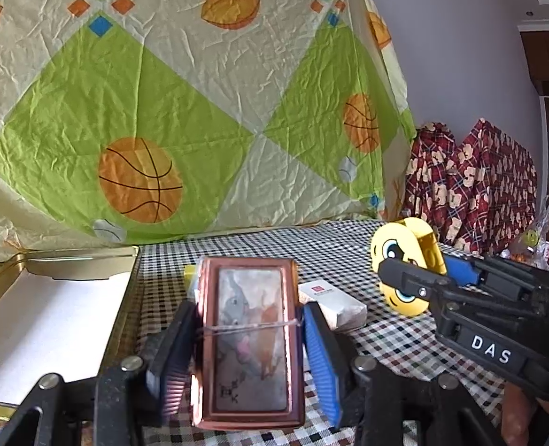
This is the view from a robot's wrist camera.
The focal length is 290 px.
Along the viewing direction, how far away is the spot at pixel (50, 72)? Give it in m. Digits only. 0.336
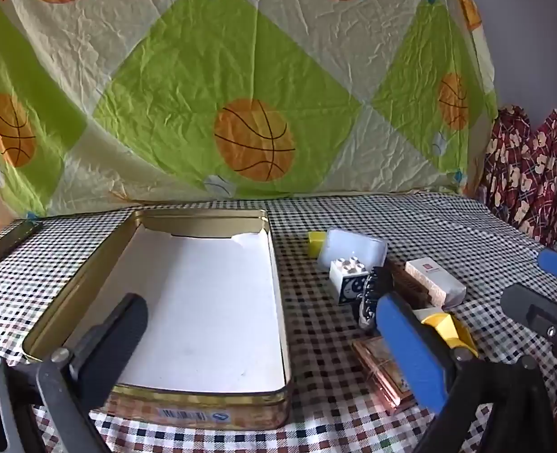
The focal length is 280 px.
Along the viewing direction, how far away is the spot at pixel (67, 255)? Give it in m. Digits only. 0.326
